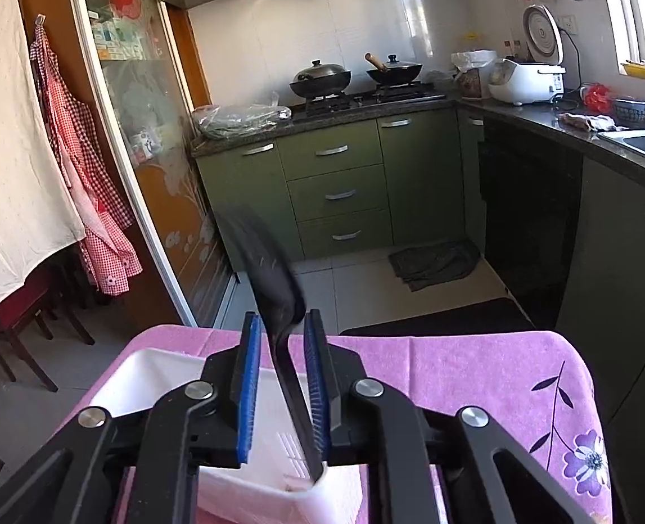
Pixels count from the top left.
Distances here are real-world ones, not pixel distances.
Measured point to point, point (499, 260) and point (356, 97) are one hundred seven centimetres apart.
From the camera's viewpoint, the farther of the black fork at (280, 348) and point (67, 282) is point (67, 282).
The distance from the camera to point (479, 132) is one hundred twenty-six centimetres.
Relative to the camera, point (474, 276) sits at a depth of one hundred fifty-seven centimetres.
